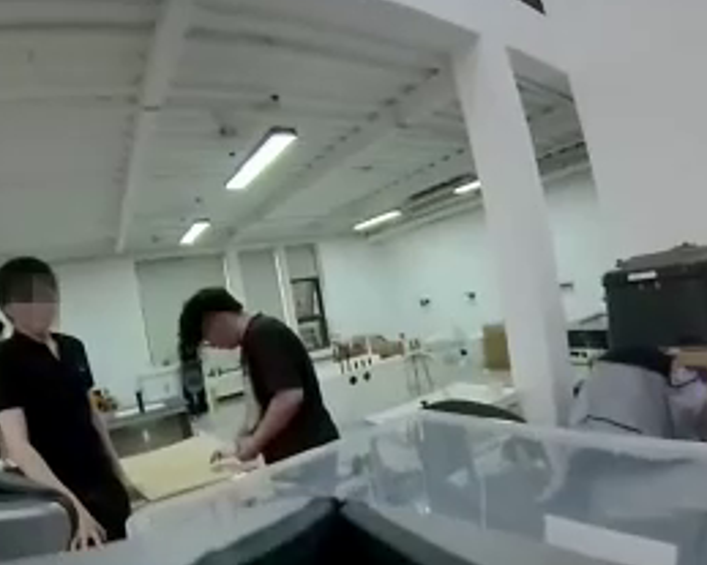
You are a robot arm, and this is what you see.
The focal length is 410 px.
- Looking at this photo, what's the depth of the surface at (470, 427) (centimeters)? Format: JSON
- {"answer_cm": 52}
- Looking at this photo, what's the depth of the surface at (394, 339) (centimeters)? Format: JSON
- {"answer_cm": 544}
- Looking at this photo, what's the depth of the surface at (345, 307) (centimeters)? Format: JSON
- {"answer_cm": 537}
